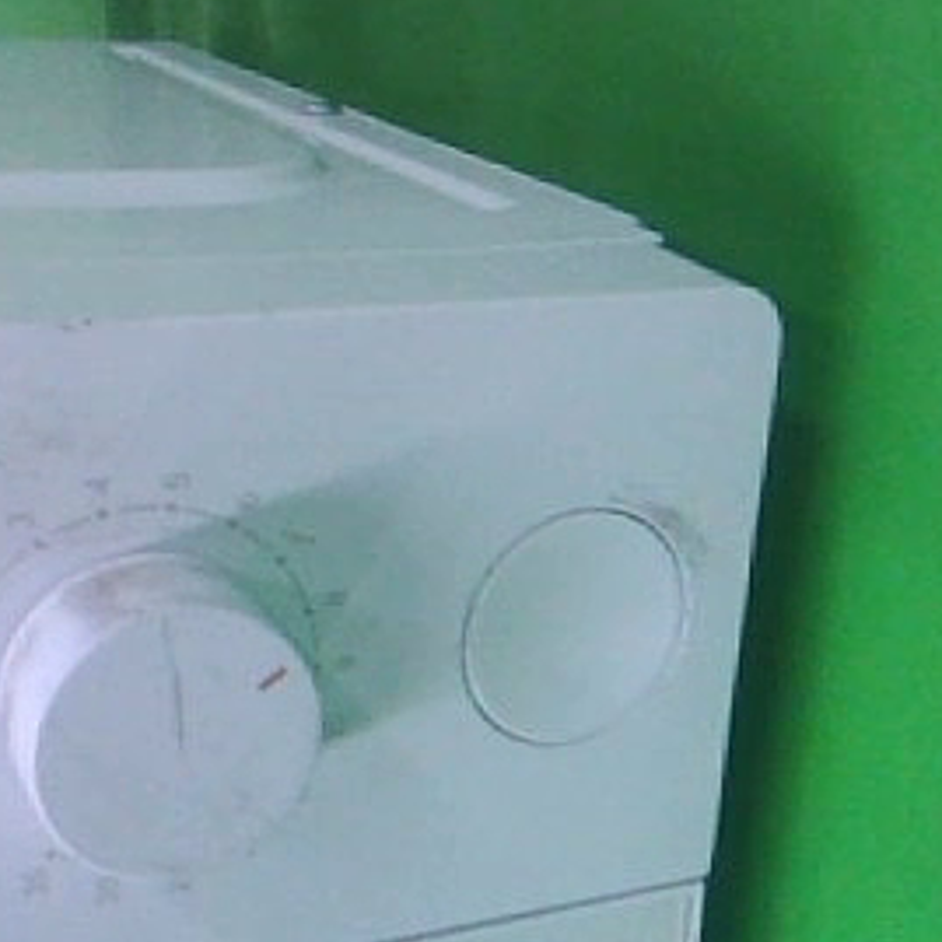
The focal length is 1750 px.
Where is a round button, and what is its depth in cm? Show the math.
Location: (576, 621)
Edge pixels: (481, 716), (664, 532)
Apparent size = sqrt((664 - 481)**2 + (716 - 532)**2) = 260 px
Physical size ~ 3.6 cm
Depth = focal length * physical size / apparent size = 1750 * 3.6 / 260 = 24.2 cm
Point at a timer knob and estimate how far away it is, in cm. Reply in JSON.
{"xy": [162, 705], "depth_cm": 20.5}
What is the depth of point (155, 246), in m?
0.24
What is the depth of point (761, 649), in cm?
27.3
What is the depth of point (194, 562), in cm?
21.3
